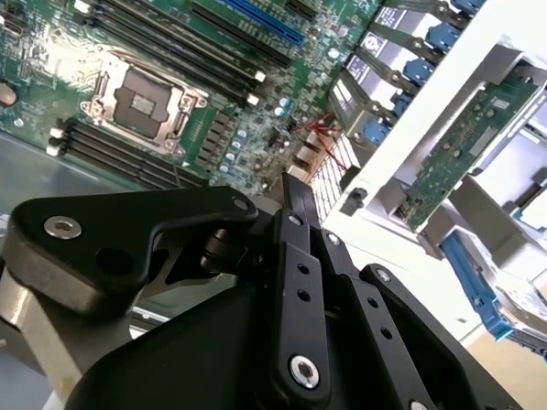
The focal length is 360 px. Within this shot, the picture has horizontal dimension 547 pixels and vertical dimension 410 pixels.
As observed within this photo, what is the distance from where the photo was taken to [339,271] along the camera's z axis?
0.106 meters

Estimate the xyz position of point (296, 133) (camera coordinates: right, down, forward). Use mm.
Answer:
(22, -68, 342)

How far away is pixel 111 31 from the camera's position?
11.80 inches

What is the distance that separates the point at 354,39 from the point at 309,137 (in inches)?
3.52

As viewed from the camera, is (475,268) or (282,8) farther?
(475,268)

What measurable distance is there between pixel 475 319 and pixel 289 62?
17.40 inches

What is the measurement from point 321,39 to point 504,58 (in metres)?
0.155

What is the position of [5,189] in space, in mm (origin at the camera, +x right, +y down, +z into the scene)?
(-221, -12, 298)

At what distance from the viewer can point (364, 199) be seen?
0.211 meters

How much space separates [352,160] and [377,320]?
7.21 inches

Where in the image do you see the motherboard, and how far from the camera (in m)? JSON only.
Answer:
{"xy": [228, 126], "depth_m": 0.341}

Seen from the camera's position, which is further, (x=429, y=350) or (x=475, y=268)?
(x=475, y=268)

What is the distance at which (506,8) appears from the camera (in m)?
0.157

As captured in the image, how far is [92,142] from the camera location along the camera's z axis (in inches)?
13.80

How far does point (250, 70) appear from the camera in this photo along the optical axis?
0.311 metres

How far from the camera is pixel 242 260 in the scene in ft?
0.360

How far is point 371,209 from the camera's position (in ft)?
1.340

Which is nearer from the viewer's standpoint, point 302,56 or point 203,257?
point 203,257
